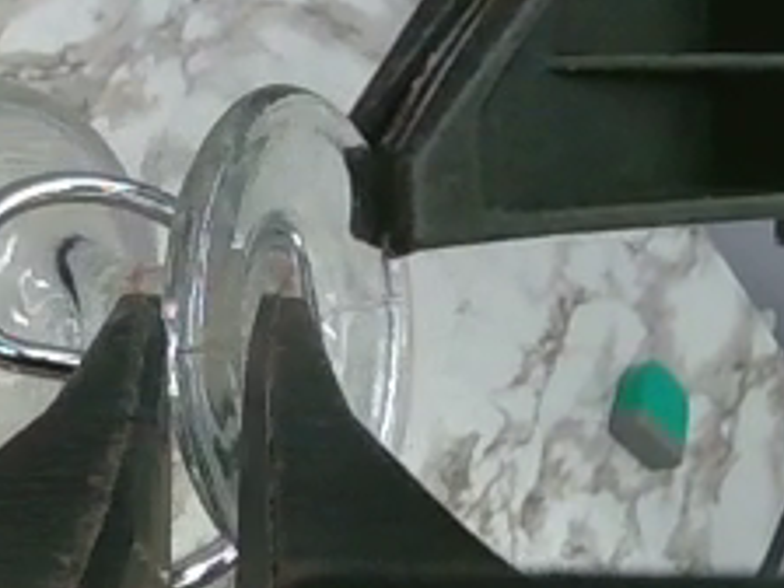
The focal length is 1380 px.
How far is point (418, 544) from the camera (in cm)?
8.2
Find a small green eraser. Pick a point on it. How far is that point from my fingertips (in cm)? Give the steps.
Where the fingertips would meet: pixel (218, 327), depth ≈ 14.9 cm
Small green eraser: pixel (645, 400), depth ≈ 77.7 cm
Forward = object depth - fingertip depth = 77.7 - 14.9 = 62.8 cm
Right of the fingertips ≈ 21.3 cm
Down from the fingertips ≈ 12.1 cm
Total distance = √(forward² + right² + down²) = √(62.8² + 21.3² + 12.1²) = 67.4 cm
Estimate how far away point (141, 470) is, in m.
0.101
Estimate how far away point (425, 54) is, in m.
0.193
